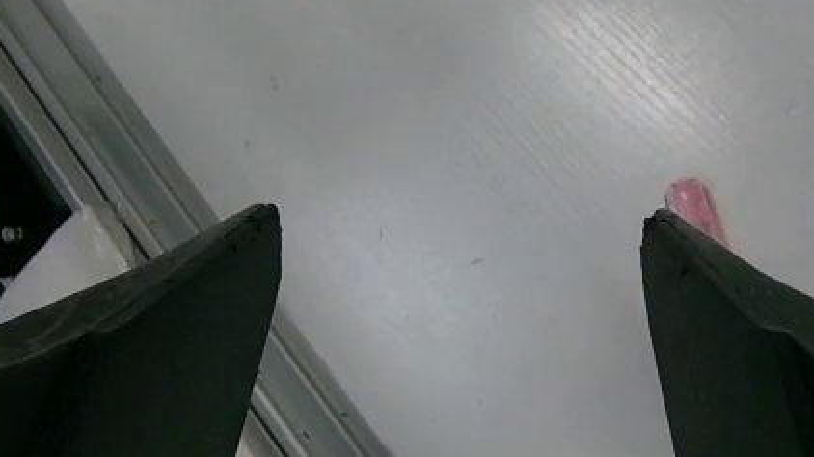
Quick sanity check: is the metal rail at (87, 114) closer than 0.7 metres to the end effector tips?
yes
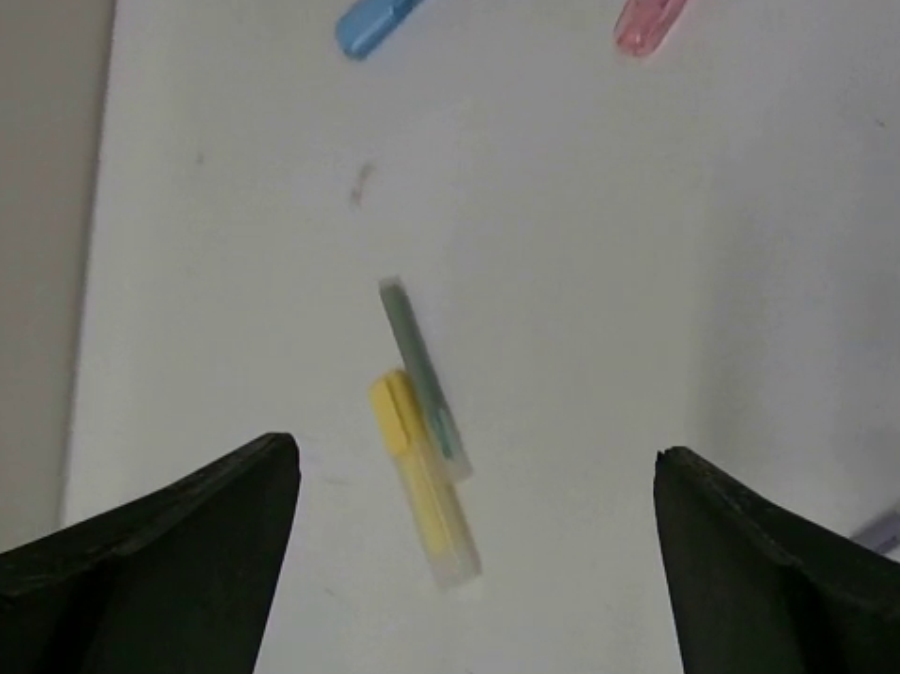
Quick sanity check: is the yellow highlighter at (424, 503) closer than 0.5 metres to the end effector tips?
yes
